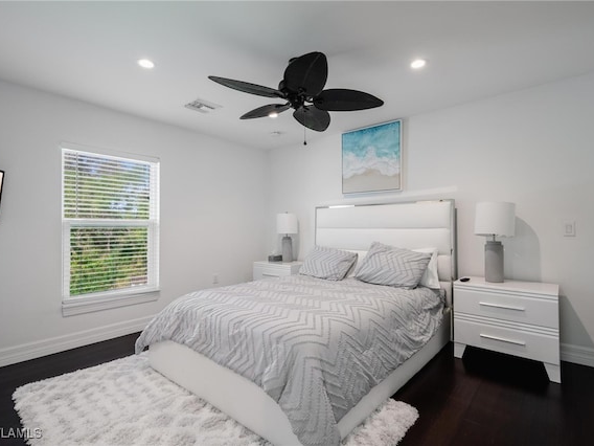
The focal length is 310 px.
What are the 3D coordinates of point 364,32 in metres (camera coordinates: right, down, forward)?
(0.46, -1.30, 2.11)

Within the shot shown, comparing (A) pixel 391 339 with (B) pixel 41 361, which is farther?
(B) pixel 41 361

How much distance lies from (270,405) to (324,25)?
2351 mm

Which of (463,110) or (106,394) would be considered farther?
(463,110)

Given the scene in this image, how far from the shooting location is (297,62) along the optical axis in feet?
6.06

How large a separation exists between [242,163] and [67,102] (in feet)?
7.39

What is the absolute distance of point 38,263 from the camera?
305 centimetres

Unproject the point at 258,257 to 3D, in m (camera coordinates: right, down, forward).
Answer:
(-0.62, 0.56, 5.14)

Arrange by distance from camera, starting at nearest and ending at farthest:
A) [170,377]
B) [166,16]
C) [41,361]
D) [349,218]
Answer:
[166,16]
[170,377]
[41,361]
[349,218]

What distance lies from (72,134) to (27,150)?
42 cm

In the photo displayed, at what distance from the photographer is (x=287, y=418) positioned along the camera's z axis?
5.28 feet

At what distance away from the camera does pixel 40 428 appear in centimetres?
189

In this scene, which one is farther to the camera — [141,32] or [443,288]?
[443,288]

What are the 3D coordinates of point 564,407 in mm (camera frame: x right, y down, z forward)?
(1784, 1231, 2024)

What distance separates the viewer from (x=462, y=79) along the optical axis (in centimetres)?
274

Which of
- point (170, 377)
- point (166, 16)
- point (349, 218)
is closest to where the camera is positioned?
point (166, 16)

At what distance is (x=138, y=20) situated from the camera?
6.67ft

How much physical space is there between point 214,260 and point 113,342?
1574mm

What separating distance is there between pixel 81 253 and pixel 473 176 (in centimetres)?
425

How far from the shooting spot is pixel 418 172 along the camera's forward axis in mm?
3604

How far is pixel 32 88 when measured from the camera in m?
3.01

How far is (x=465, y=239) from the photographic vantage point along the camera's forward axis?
3.28 meters

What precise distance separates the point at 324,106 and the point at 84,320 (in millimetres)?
3261
